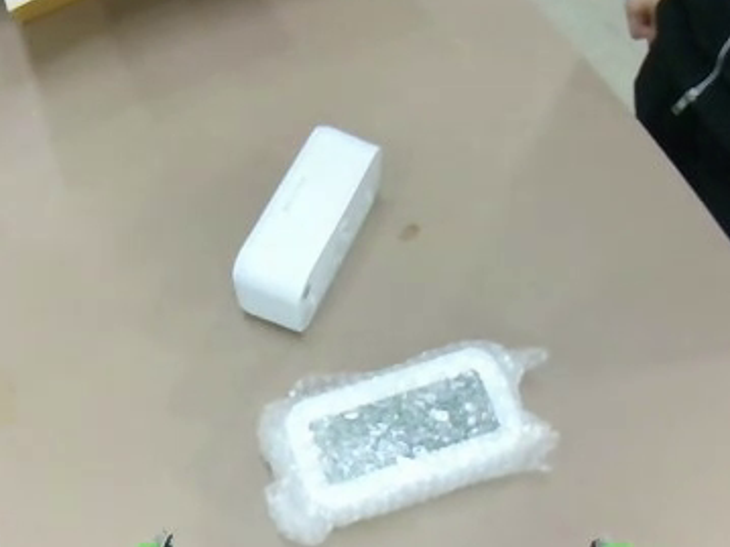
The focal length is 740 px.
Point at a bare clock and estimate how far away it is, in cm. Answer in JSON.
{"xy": [308, 224], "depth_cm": 46.1}
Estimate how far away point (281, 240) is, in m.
0.456
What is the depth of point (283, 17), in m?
0.636
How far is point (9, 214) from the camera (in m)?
0.550
